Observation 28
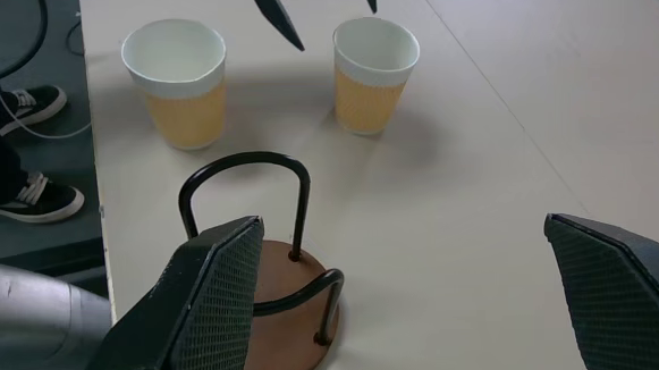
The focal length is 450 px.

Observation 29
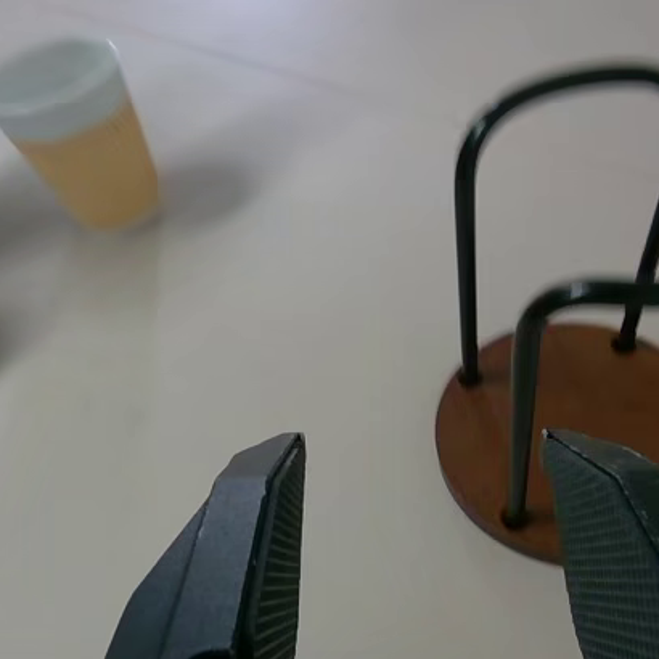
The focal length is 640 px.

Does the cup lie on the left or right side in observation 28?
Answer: left
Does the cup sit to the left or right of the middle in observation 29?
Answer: left
